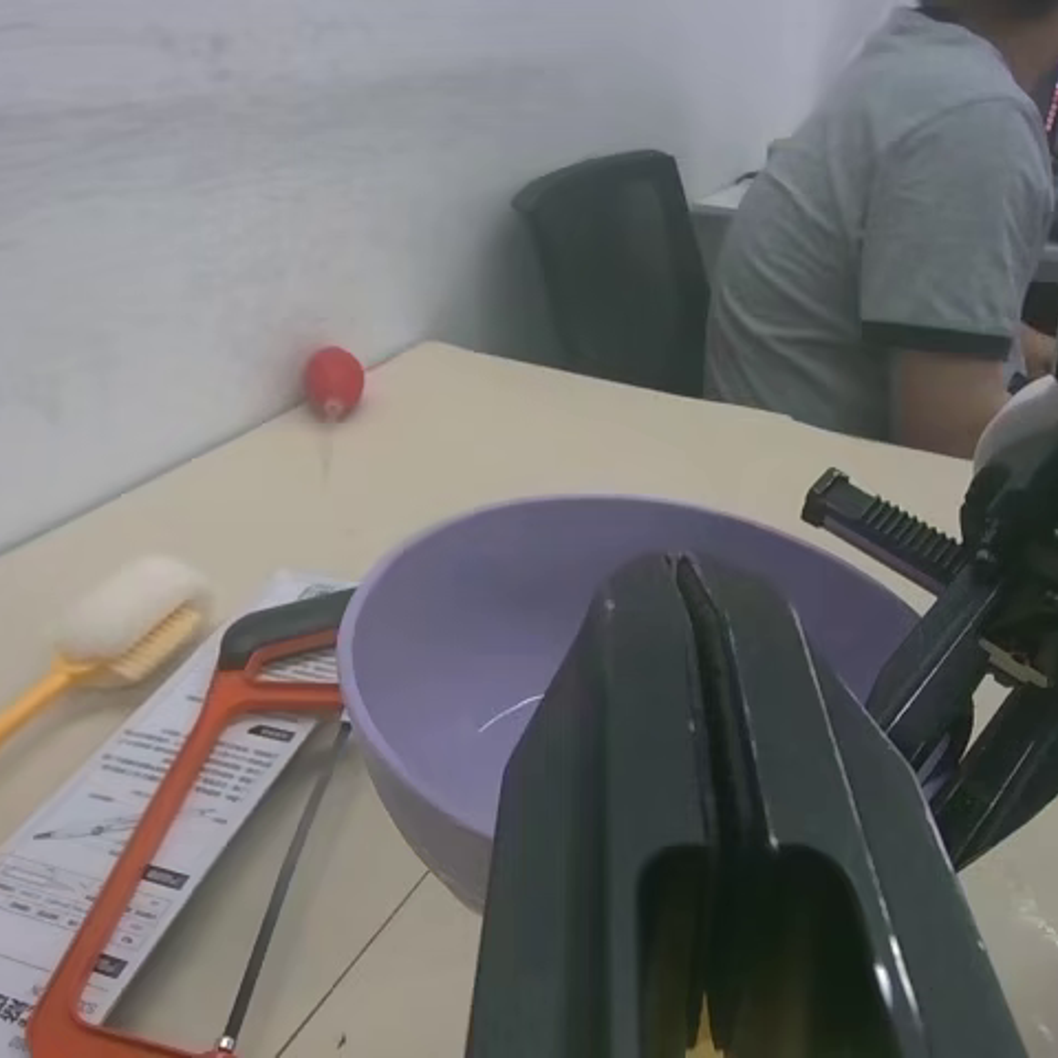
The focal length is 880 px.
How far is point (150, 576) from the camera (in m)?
0.48
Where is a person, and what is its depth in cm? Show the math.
Pixel: (902, 199)
Opposite edges: (803, 125), (1046, 244)
Size in the image = √((1046 − 803)² + (244 − 125)²) = 271 px
Physical size ≈ 25.9 cm
Distance = focal length × physical size / size in the image = 880 × 25.9 / 271 = 84.1 cm
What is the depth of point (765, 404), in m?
0.93
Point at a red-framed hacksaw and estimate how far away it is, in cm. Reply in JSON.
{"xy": [241, 708], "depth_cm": 40.5}
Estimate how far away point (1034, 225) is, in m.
0.79
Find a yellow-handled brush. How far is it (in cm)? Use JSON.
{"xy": [109, 627], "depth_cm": 44.2}
